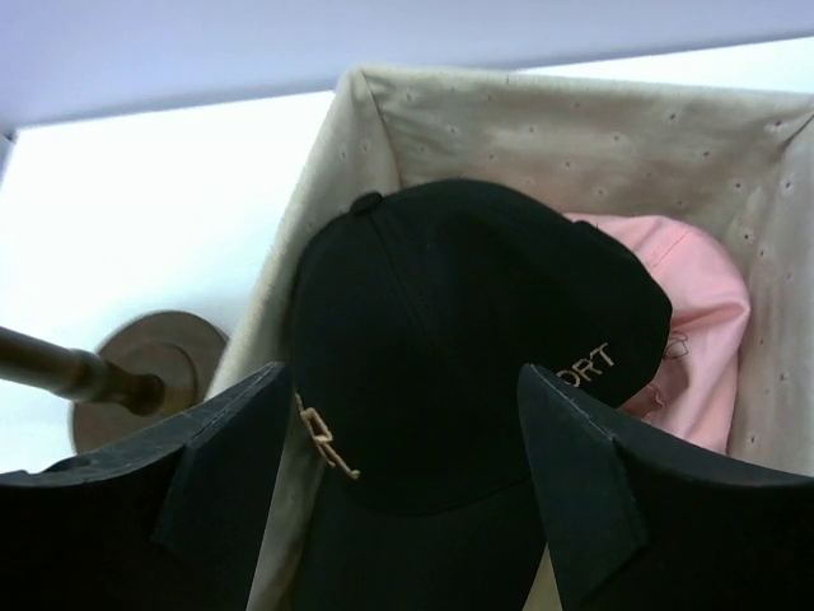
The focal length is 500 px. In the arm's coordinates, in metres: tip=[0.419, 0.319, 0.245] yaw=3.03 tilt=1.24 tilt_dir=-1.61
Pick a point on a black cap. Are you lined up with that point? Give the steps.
Black cap: at (448, 283)
Where the gripper would land if lowered straight down: (420, 394)
Gap right in the image ≈ 0.014 m
Gap up in the image ≈ 0.039 m
Image right, in the arm's axes = (cos(yaw), sin(yaw)) = (cos(3.03), sin(3.03)) = (-0.994, 0.111)
Image up, in the arm's axes = (-sin(yaw), cos(yaw)) = (-0.111, -0.994)
Move = gap right × image right + gap up × image up = 0.014 × (-0.994, 0.111) + 0.039 × (-0.111, -0.994) = (-0.018, -0.037) m
New position = tip + move = (0.419, 0.319) + (-0.018, -0.037) = (0.401, 0.282) m
Distance to move = √((-0.018)² + (-0.037)²) = 0.041 m
Lined up (within 0.02 m)? 0.041 ≥ 0.02, so no
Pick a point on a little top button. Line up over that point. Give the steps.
Little top button: at (365, 203)
Where the gripper would land if lowered straight down: (420, 394)
Gap right in the image ≈ -0.025 m
Gap up in the image ≈ 0.089 m
Image right, in the arm's axes = (cos(yaw), sin(yaw)) = (cos(3.03), sin(3.03)) = (-0.994, 0.111)
Image up, in the arm's axes = (-sin(yaw), cos(yaw)) = (-0.111, -0.994)
Move = gap right × image right + gap up × image up = -0.025 × (-0.994, 0.111) + 0.089 × (-0.111, -0.994) = (0.015, -0.091) m
New position = tip + move = (0.419, 0.319) + (0.015, -0.091) = (0.434, 0.228) m
Distance to move = √(0.015² + (-0.091)²) = 0.092 m
Lined up before moving (within 0.02 m)? 0.092 ≥ 0.02, so no
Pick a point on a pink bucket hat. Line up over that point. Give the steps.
Pink bucket hat: at (688, 400)
Where the gripper would land if lowered straight down: (420, 394)
Gap right in the image ≈ 0.111 m
Gap up in the image ≈ 0.003 m
Image right, in the arm's axes = (cos(yaw), sin(yaw)) = (cos(3.03), sin(3.03)) = (-0.994, 0.111)
Image up, in the arm's axes = (-sin(yaw), cos(yaw)) = (-0.111, -0.994)
Move = gap right × image right + gap up × image up = 0.111 × (-0.994, 0.111) + 0.003 × (-0.111, -0.994) = (-0.111, 0.009) m
New position = tip + move = (0.419, 0.319) + (-0.111, 0.009) = (0.308, 0.328) m
Distance to move = √((-0.111)² + 0.009²) = 0.111 m
Lined up before moving (within 0.02 m)? 0.111 ≥ 0.02, so no
